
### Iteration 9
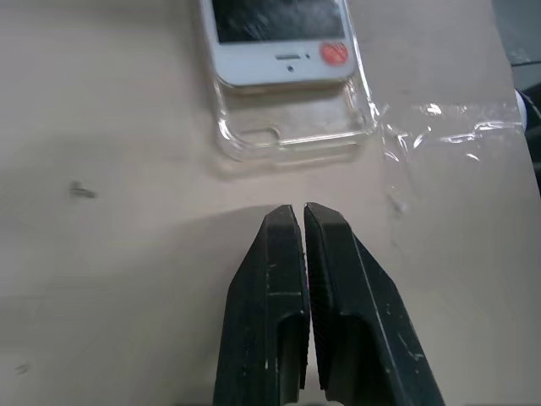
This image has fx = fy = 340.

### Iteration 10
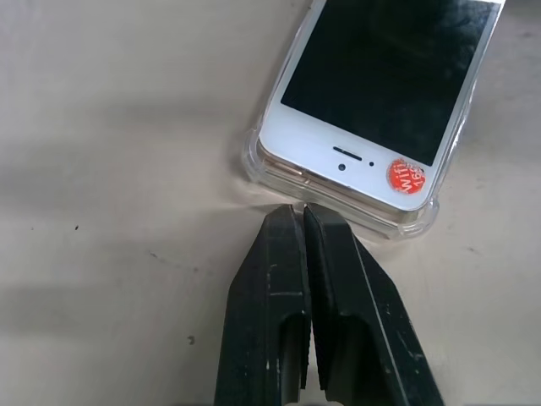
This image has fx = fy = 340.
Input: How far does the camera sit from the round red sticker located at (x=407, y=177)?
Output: 9.9 centimeters
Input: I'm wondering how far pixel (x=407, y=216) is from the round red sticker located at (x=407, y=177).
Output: 1.2 centimeters
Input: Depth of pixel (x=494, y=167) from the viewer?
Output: 10.6 centimeters
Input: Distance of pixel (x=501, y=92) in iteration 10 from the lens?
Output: 11.1 centimeters
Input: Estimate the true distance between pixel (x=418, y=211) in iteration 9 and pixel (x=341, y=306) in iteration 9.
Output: 7.9 centimeters
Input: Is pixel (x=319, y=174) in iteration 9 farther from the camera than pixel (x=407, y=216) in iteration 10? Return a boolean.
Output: true
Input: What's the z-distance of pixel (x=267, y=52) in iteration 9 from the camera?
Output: 12.2 centimeters
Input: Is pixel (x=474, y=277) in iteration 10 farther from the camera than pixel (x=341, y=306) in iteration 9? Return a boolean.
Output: true
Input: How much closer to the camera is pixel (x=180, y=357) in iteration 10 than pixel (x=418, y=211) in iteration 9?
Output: 3.5 centimeters
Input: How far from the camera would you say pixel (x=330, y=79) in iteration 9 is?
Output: 12.7 centimeters
